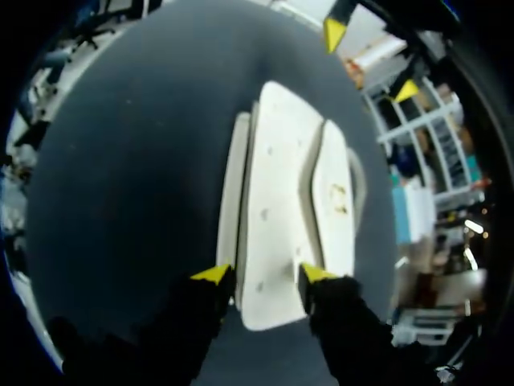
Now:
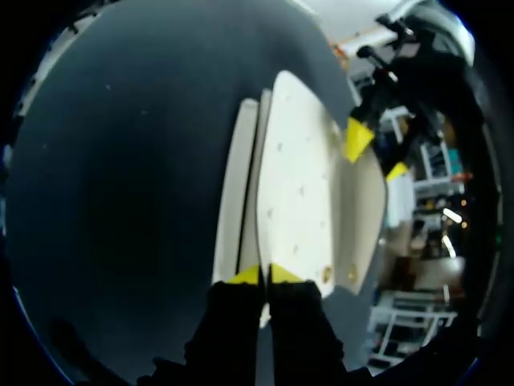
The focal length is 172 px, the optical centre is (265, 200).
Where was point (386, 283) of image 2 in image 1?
[407, 302]
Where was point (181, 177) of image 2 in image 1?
[186, 183]
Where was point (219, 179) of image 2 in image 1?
[222, 187]
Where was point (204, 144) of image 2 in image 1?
[209, 155]
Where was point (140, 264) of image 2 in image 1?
[144, 257]
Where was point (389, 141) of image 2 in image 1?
[409, 155]
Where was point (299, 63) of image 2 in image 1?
[306, 78]
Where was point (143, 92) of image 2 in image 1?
[156, 109]
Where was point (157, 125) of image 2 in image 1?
[168, 137]
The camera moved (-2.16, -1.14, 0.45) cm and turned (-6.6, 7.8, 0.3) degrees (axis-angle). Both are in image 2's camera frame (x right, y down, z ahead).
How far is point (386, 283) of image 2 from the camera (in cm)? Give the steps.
In image 1: (407, 302)
Lens distortion: too large to triangulate
Depth: about 265.0 cm
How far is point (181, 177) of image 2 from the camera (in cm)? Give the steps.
In image 1: (186, 183)
Lens distortion: too large to triangulate
Depth: about 12.2 cm
